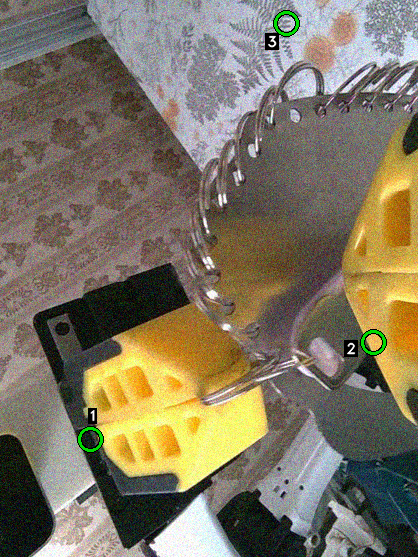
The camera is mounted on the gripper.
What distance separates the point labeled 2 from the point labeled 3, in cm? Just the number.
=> 47.5
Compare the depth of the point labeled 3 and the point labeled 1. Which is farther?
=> point labeled 3
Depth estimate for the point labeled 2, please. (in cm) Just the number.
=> 7.4
